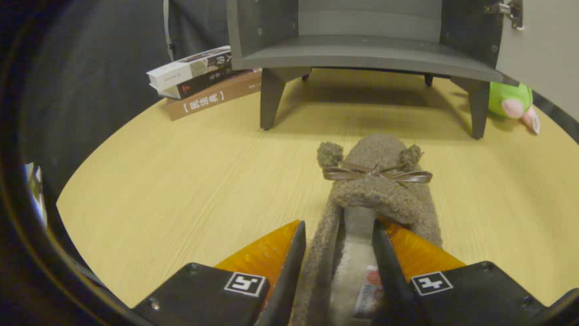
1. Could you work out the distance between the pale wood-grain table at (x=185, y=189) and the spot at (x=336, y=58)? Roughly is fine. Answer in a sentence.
Measured point to point, the pale wood-grain table at (x=185, y=189) and the spot at (x=336, y=58) are 25 cm apart.
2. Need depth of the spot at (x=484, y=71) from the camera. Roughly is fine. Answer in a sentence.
The distance between the lens and the spot at (x=484, y=71) is 15 cm.
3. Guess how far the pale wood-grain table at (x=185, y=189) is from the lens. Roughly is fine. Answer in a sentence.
From the lens, the pale wood-grain table at (x=185, y=189) is about 25 cm away.
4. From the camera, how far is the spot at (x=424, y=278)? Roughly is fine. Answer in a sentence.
The depth of the spot at (x=424, y=278) is 6 cm.
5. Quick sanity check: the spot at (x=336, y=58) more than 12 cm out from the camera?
yes
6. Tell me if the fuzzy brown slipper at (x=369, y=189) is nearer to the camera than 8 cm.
no
